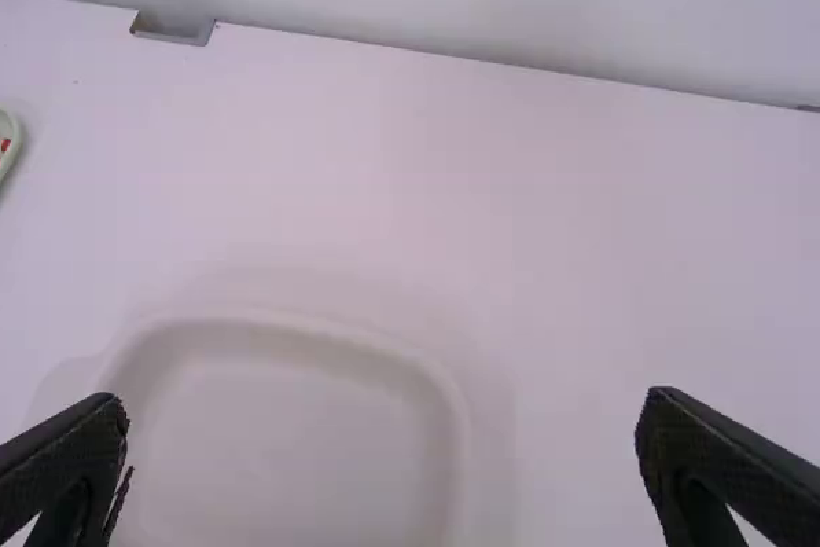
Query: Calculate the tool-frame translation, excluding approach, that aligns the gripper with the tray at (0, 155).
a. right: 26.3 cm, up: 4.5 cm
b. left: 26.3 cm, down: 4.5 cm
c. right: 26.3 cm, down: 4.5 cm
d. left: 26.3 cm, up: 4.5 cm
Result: b.
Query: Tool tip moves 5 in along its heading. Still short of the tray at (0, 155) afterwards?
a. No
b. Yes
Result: b.
